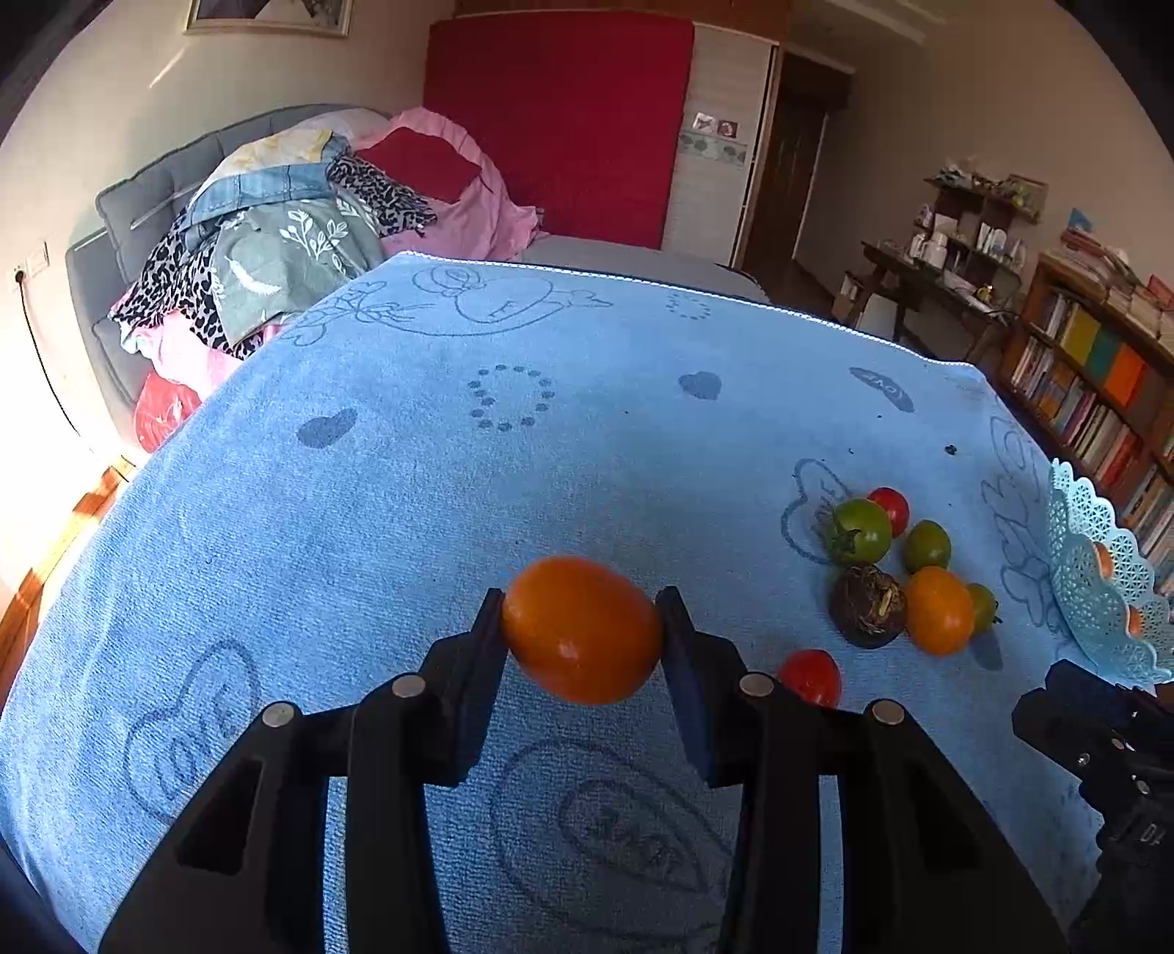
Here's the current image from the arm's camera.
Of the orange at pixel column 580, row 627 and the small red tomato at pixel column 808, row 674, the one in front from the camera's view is the orange.
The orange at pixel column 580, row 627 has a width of 0.04 metres.
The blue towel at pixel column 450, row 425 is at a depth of 0.23 metres.
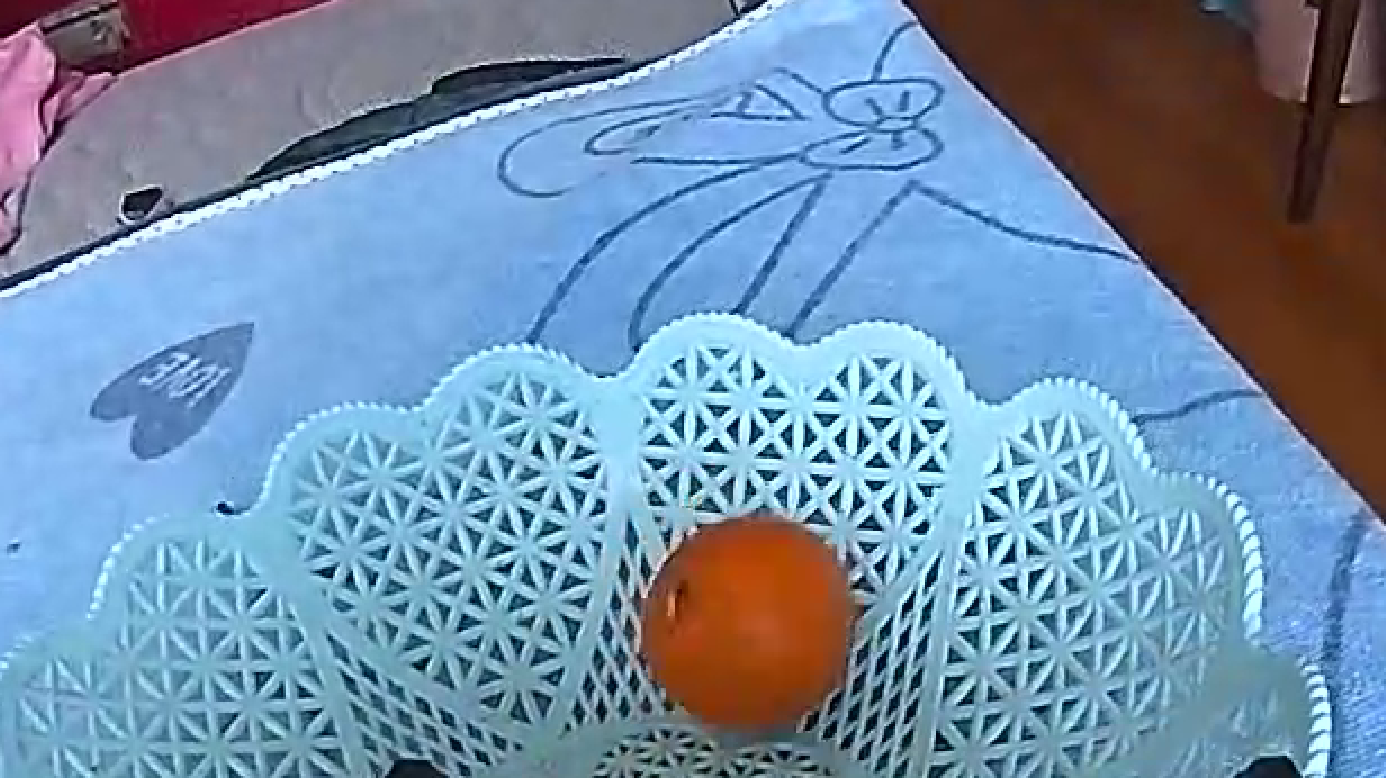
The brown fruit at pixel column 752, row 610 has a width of 0.04 metres.
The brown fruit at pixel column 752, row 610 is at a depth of 0.24 metres.
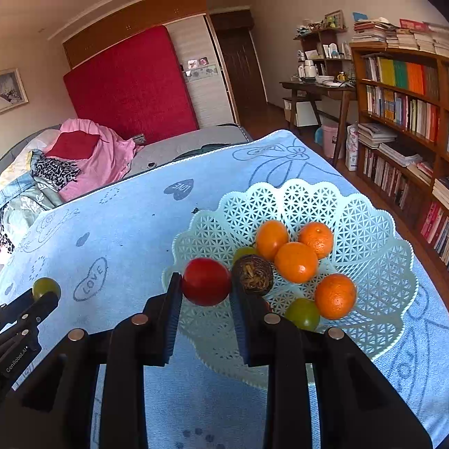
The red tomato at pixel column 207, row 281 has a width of 0.03 metres.
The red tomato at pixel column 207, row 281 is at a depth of 0.11 metres.
